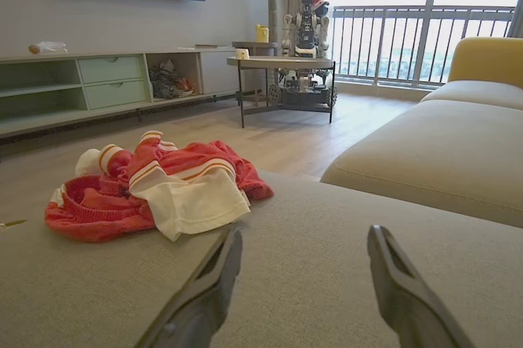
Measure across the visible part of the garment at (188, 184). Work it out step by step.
Actual size ≈ 27.1 cm
Endpoints: (61, 186), (266, 184)
Size in the image = √((266 - 61)² + (186 - 184)²) = 205 px
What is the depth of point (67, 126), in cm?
220.6
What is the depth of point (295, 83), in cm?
310.4
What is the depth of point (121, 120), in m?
2.446
